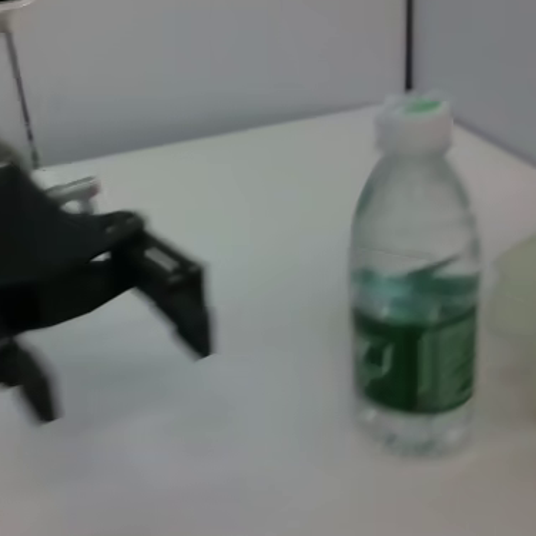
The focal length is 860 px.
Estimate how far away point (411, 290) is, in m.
0.388
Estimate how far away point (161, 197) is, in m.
0.761
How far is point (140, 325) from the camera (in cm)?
57.2
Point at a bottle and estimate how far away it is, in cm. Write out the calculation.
Location: (415, 244)
Edges: (351, 275), (478, 275)
Span in the image = 478 − 351 = 127 px
Real span ≈ 5.6 cm
Depth = focal length × real span / span in the image = 860 × 5.6 / 127 = 37.9 cm
